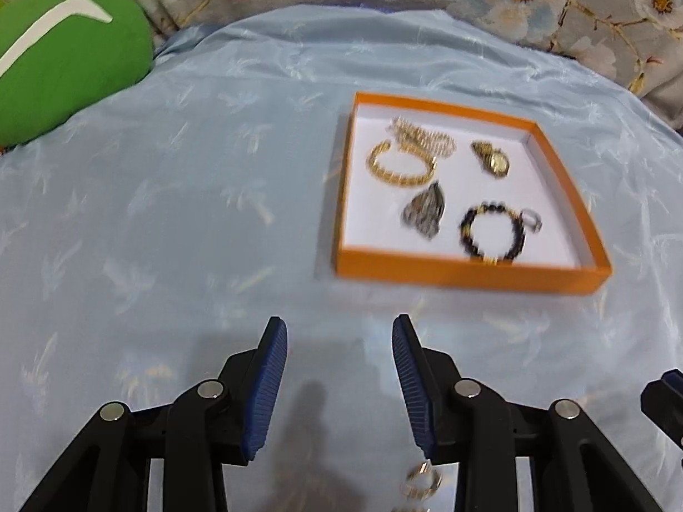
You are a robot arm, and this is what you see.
Prompt: Planning a pinch grasp on the silver watch at <424, 211>: how wide is it?
Response: roughly 2.7 cm

Prompt: depth check: the orange tray at <472, 272> vs the silver watch at <424, 211>, which is farther
Response: the silver watch

Prompt: How far are the silver watch at <424, 211> and the orange tray at <472, 272> from each other?
Response: roughly 6.7 cm

